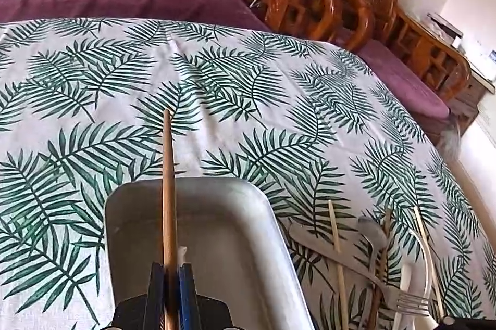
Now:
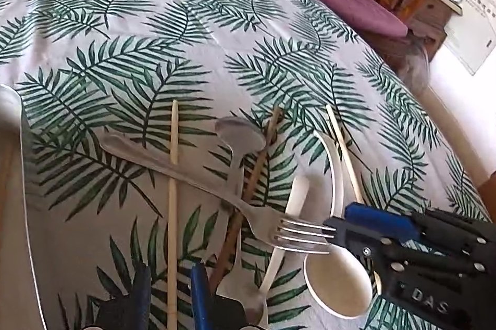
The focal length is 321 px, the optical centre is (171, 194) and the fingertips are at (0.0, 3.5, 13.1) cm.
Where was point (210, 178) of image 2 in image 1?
[359, 265]
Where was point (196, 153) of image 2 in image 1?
[347, 245]
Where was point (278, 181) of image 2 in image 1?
[393, 268]
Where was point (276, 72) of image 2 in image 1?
[382, 176]
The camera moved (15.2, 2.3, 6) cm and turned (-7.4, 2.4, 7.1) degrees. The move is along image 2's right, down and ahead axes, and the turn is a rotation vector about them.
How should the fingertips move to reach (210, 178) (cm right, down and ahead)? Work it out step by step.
Same point in image 1: (359, 265)
Lens distortion: too large to triangulate
Depth by eye ≈ 22.9 cm
Right of the camera = (x - centre x) × depth / focal length = (210 - 171) × 22.9 / 321 = 2.8 cm
Down from the camera = (y - centre y) × depth / focal length = (178 - 194) × 22.9 / 321 = -1.1 cm
From the fingertips = (right, down, depth) - fingertips = (2.8, -1.1, 22.9) - (0.0, 3.5, 13.1) = (2.8, -4.6, 9.8) cm
If I closed now, would that point be between the fingertips? no
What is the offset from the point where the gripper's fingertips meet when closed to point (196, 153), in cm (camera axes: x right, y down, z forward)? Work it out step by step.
Same point in image 1: (347, 245)
Lens distortion: too large to triangulate
Depth by eye ≈ 23.9 cm
Right of the camera = (x - centre x) × depth / focal length = (196 - 171) × 23.9 / 321 = 1.9 cm
Down from the camera = (y - centre y) × depth / focal length = (153 - 194) × 23.9 / 321 = -3.1 cm
From the fingertips = (right, down, depth) - fingertips = (1.9, -3.1, 23.9) - (0.0, 3.5, 13.1) = (1.9, -6.6, 10.8) cm
If I closed now, would that point be between the fingertips? no
